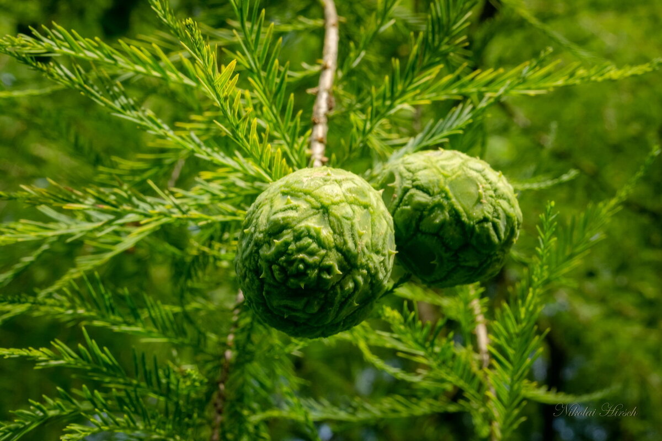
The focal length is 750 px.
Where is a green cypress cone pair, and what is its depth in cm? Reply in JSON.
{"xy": [358, 237], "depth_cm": 12.6}
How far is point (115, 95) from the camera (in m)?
0.147
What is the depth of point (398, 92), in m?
0.156
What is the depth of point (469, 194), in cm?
14.3
